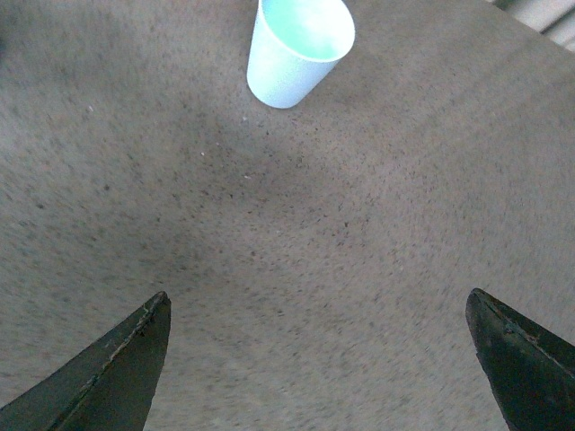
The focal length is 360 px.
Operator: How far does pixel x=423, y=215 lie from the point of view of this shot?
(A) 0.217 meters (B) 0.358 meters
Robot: B
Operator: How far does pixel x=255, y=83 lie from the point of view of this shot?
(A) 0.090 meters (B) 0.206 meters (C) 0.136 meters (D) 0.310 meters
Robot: D
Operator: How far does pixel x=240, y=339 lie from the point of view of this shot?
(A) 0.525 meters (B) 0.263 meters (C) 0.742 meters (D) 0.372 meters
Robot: B
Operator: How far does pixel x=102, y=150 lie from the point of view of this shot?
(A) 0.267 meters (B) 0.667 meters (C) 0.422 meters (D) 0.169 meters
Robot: A
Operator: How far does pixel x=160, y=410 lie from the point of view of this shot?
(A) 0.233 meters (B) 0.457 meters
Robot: A
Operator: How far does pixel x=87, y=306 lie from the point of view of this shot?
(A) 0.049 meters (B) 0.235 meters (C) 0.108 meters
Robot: B
